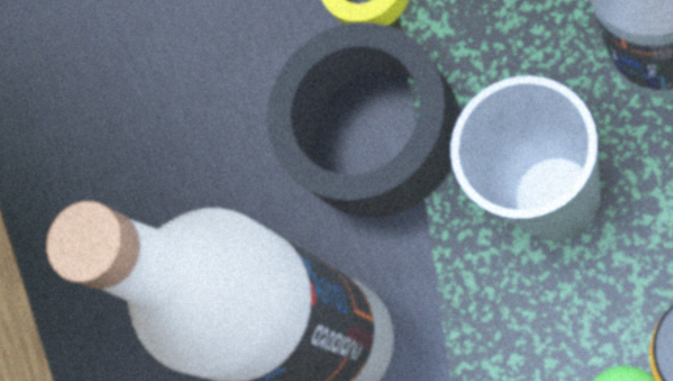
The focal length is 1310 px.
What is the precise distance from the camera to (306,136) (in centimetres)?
77.6

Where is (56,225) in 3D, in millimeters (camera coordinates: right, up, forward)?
(-104, -13, 490)

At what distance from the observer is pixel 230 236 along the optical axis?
56.9 centimetres

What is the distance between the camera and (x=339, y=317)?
2.152ft

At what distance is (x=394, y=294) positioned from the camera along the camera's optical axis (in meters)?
0.759

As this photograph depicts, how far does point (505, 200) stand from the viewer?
716mm

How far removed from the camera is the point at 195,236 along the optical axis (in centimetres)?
55.4

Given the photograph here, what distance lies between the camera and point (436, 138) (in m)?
0.721

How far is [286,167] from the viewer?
74.4cm

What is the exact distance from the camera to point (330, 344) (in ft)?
2.132
